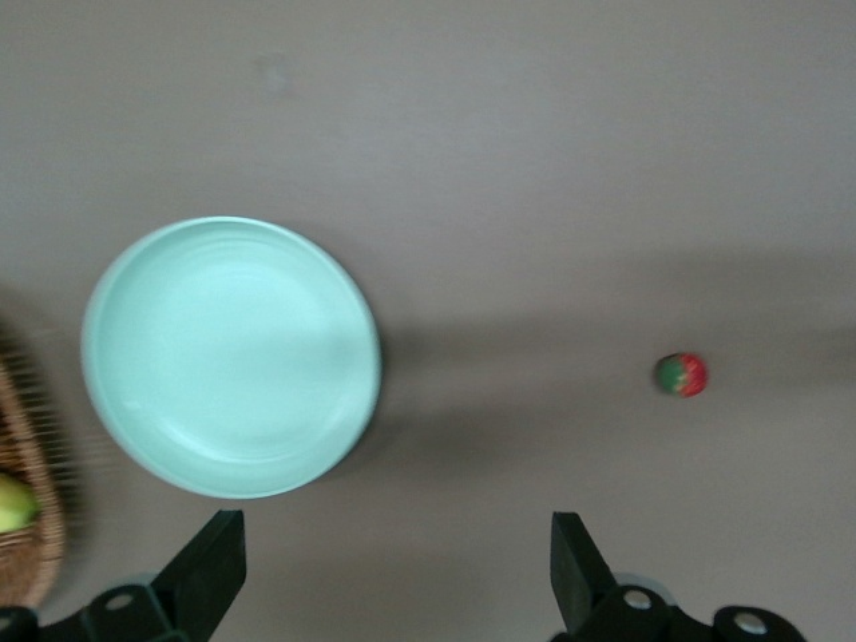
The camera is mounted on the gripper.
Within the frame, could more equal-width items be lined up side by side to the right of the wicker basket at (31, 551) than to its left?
yes
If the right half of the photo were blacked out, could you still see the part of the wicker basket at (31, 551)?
yes
